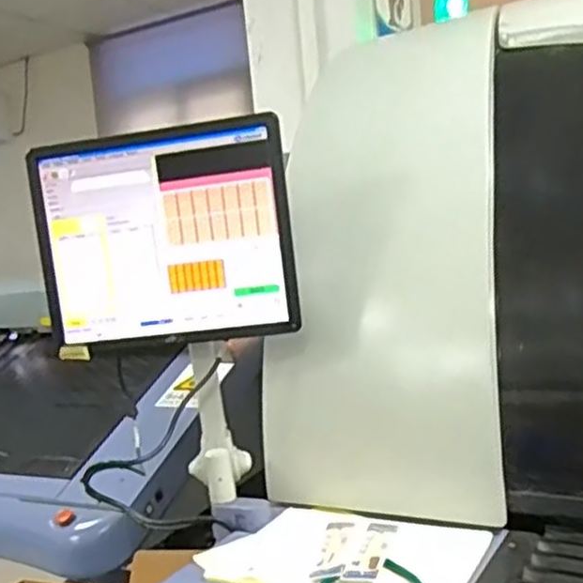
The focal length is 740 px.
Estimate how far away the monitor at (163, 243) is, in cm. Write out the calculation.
Endpoints: (39, 256), (289, 221)
Real size: about 37.2 cm
Apparent size = sqrt((289 - 39)^2 + (256 - 221)^2) = 252 px
Depth = focal length * real size / apparent size = 740 * 37.2 / 252 = 109.2 cm
